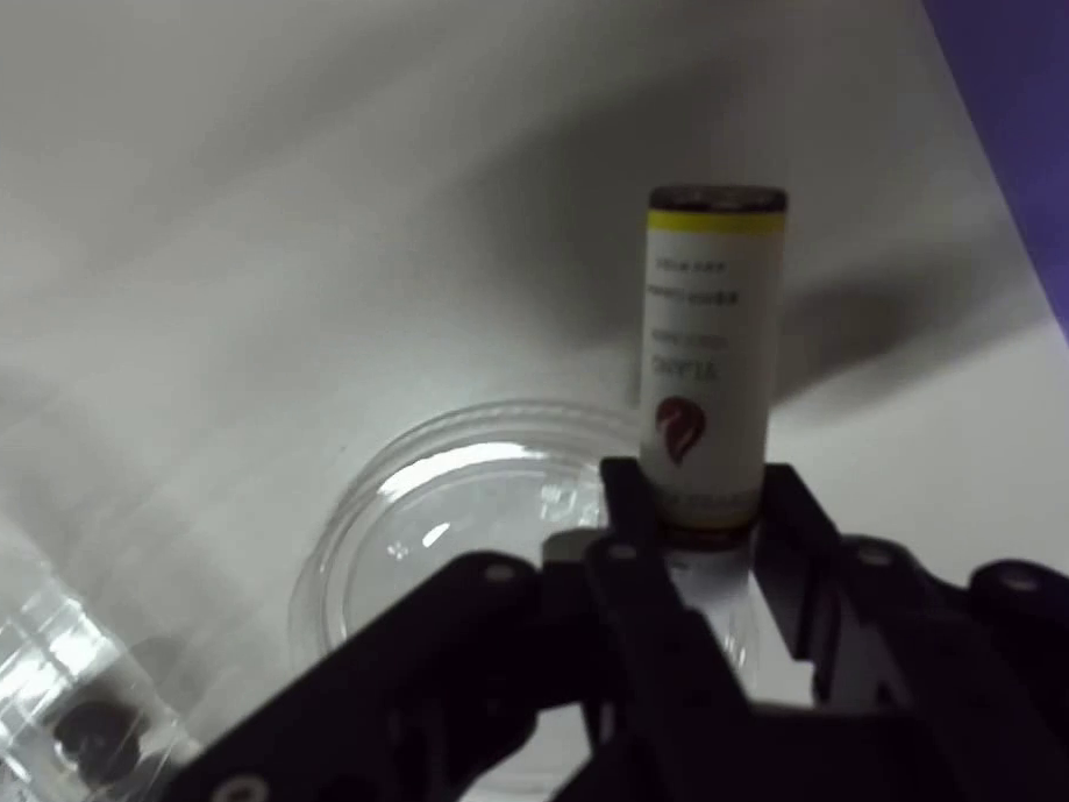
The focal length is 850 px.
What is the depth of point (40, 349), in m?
0.21
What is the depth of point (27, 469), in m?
0.22
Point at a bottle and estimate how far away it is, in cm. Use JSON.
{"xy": [712, 361], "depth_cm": 14.4}
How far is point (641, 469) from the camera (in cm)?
16.0
